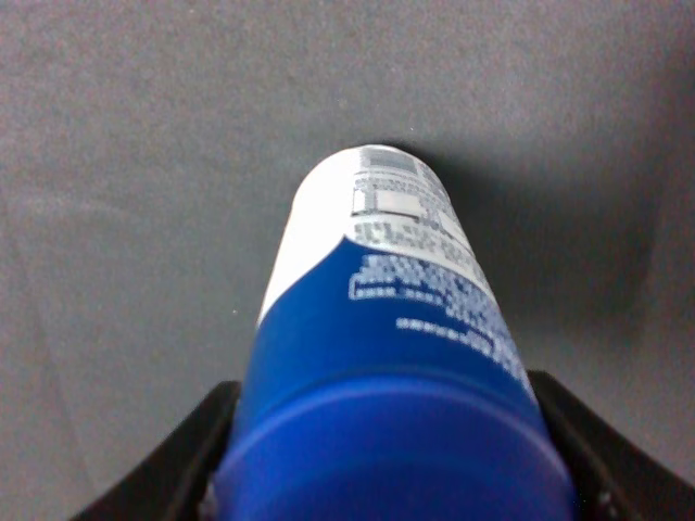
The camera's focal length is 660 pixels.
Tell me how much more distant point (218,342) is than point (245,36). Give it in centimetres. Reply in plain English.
How much farther point (218,342) is than point (245,36) from the camera: 3.4 cm.

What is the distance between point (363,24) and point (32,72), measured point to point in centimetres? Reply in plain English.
The distance of point (363,24) from point (32,72) is about 10.4 cm.

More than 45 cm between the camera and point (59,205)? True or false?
false

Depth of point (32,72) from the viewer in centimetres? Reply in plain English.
The estimated depth of point (32,72) from the camera is 20.7 cm.

